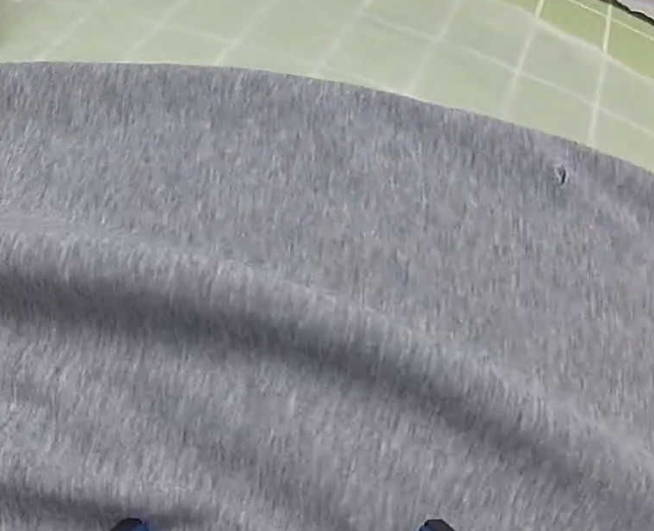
Operator: the camera and the surface at column 138, row 171 more than 0.3m apart?
a: Yes b: No
Robot: b
Operator: distance from camera to the surface at column 223, row 265?
a: 0.724m b: 0.358m c: 0.177m d: 0.088m
Robot: c
Operator: The surface at column 76, row 417: less than 0.3m from camera?
a: Yes b: No
Robot: a
Operator: If you stretched a string from the surface at column 161, row 178 straight to the surface at column 76, row 417, how long would it be?
a: 0.179m b: 0.052m c: 0.028m d: 0.096m
Robot: d
